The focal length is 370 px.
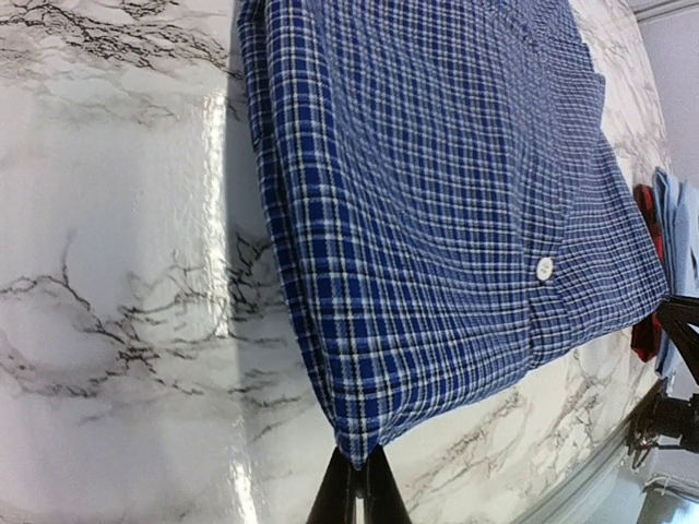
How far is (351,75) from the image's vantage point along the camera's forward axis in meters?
0.144

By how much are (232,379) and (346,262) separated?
6.6cm

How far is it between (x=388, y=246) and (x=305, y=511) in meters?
0.126

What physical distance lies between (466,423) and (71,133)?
0.235 metres

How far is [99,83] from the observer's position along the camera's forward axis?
0.330 ft

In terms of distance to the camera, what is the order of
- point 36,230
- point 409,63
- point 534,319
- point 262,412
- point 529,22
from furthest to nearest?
point 529,22, point 534,319, point 409,63, point 262,412, point 36,230

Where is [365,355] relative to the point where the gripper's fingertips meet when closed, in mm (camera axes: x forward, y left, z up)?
(8, -2, 29)

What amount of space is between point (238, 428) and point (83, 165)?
0.114 metres

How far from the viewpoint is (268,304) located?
0.137m

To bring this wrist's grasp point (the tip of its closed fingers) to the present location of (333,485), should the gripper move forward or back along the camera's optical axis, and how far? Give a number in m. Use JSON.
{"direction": "back", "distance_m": 0.022}

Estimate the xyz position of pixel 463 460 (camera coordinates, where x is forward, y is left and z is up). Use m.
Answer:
(0.195, -0.064, -0.114)

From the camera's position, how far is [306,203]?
0.104 m

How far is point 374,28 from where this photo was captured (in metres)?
0.152

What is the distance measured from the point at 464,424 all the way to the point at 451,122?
0.165 metres

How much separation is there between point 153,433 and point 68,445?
0.035 m

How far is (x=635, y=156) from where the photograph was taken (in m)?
0.357

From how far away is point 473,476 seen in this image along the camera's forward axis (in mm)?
200

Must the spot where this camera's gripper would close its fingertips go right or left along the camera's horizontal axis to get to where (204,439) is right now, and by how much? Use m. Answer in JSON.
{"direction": "left", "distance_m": 0.059}

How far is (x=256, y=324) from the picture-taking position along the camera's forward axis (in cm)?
13.4

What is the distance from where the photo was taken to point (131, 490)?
0.107m

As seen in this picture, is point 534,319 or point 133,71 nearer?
point 133,71

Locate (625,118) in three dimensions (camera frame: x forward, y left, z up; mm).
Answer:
(346, -332, 187)

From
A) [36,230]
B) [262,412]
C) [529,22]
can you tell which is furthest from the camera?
[529,22]

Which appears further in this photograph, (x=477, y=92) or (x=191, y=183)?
(x=477, y=92)

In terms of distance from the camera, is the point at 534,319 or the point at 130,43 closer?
the point at 130,43

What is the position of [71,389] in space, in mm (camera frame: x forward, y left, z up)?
(99, 101, -42)

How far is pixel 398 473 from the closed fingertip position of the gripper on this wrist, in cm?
9.5
